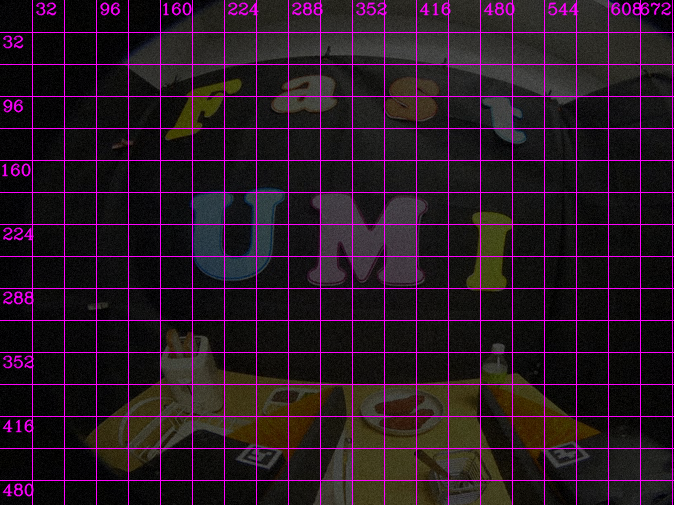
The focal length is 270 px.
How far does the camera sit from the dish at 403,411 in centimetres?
51.0 centimeters.
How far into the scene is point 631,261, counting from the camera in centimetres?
47.8 centimeters.
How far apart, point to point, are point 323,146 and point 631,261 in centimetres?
109.9 centimeters.
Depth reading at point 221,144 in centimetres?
81.2 centimeters.
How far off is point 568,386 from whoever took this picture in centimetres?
61.6 centimeters.
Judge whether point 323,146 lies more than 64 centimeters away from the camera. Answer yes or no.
Yes.
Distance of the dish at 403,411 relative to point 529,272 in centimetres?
70.4 centimeters.
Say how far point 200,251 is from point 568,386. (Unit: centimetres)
142.5 centimeters.
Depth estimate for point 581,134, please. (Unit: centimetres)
68.8 centimeters.
